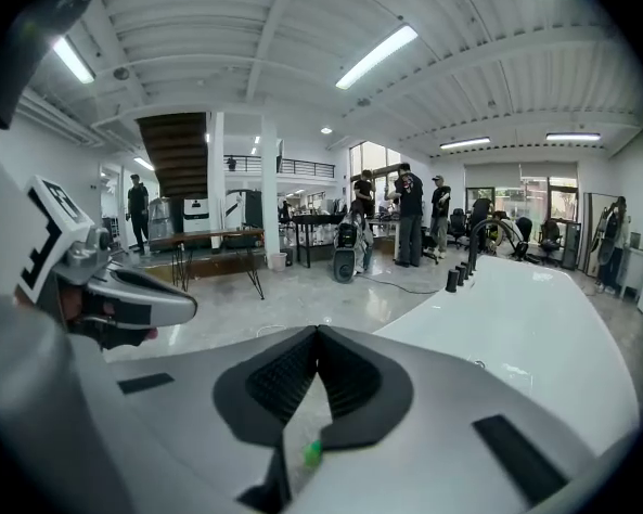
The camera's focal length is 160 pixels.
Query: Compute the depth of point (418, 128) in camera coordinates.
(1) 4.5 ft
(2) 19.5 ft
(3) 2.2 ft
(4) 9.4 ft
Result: 4
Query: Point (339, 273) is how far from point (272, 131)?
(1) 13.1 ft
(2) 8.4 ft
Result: 2
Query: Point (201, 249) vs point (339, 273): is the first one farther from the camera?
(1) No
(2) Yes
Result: 2
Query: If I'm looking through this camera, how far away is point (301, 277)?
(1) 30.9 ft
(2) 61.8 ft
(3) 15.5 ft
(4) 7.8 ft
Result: 4
